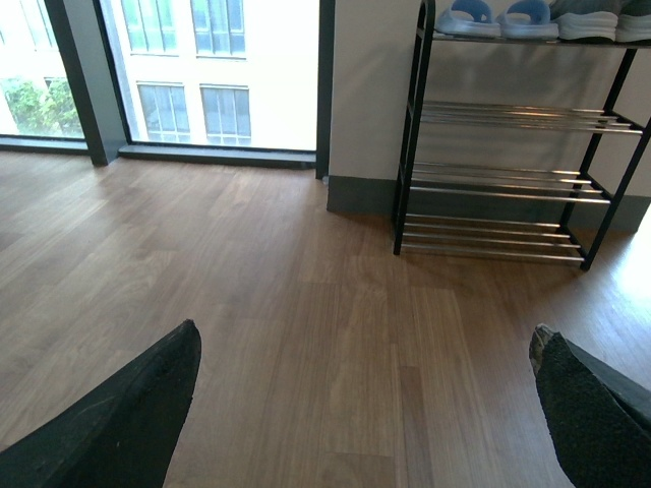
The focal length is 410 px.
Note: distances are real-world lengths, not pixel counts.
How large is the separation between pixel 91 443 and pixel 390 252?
1.01m

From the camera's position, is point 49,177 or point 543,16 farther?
point 49,177

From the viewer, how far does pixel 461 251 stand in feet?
3.45

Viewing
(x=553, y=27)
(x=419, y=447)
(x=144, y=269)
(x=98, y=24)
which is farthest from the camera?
(x=98, y=24)

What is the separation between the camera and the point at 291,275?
96.3cm

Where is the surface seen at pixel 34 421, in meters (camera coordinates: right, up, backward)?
(-0.453, -0.267, -0.626)

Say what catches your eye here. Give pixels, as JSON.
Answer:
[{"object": "shoe rack", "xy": [509, 184]}]

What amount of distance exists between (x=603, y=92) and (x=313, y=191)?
84.8cm

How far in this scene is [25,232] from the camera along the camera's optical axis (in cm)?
113.2

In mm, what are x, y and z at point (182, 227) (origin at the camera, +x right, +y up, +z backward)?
(-407, 64, -1159)

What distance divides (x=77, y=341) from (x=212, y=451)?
37.4cm

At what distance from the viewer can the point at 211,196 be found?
4.376ft

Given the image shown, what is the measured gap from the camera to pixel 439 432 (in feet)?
2.05

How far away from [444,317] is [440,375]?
0.511 feet

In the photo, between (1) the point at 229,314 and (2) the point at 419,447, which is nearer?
(2) the point at 419,447

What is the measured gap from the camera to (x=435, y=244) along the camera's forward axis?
108.0 cm

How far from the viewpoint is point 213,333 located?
0.79 metres

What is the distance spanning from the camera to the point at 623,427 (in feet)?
0.23
